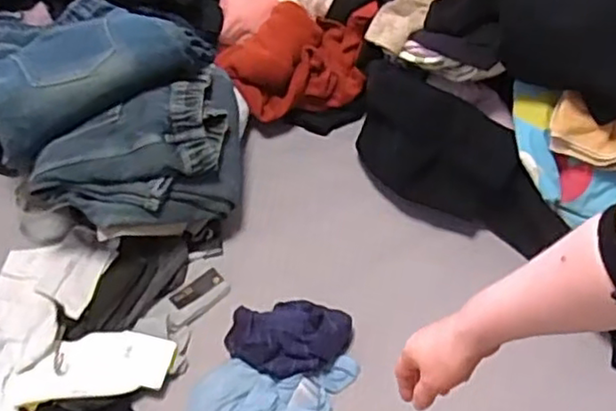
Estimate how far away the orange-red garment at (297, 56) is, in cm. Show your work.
Opposite edges: (216, 61), (359, 61)
True size ≈ 25.2 cm
Size in the image = 359 - 216 = 143 px
Focal length ≈ 660 px
Depth = focal length × true size / size in the image = 660 × 25.2 / 143 = 116.3 cm
